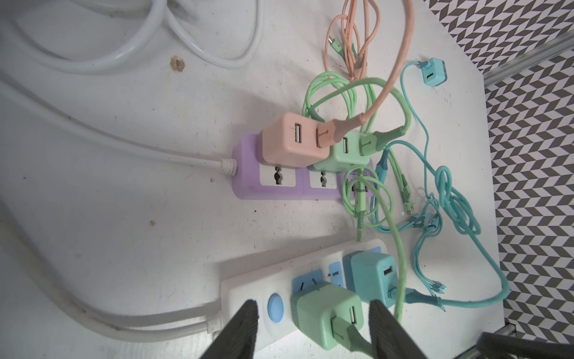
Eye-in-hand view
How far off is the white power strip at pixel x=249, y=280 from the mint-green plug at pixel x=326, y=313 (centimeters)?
approx 6.4 centimeters
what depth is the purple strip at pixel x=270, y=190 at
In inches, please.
Roughly 6.8 inches.
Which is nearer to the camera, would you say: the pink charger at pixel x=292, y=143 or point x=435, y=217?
Looks like the pink charger at pixel x=292, y=143.
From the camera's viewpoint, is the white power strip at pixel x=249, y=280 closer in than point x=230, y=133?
yes
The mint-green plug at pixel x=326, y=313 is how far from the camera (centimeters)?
I'd say 14.1 centimeters.
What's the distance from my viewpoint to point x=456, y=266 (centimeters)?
It's about 41.6 centimeters away.
